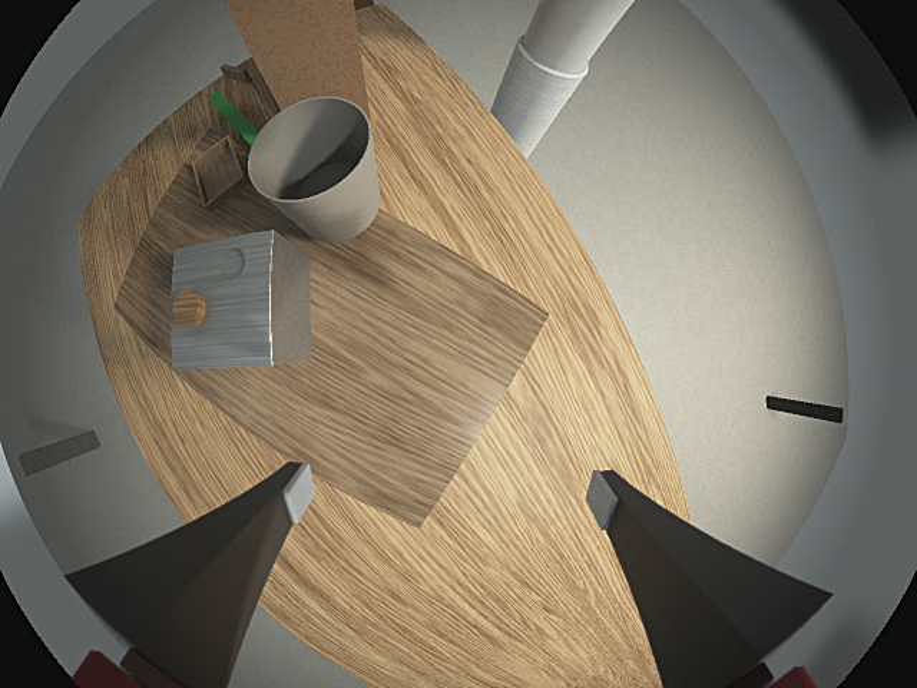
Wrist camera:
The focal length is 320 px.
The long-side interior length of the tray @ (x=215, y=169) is 6.1 cm.
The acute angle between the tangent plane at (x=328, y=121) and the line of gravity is 2°.
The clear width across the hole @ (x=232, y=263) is 2.0 cm.
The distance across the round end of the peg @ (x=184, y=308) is 2.4 cm.
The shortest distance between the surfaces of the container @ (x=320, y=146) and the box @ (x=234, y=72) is 18.5 cm.
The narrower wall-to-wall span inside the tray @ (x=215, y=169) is 4.4 cm.
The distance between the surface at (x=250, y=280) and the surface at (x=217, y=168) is 18.7 cm.
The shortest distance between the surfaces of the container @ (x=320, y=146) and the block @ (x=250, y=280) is 1.4 cm.
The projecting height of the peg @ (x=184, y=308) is 0.9 cm.
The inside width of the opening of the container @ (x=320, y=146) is 7.8 cm.
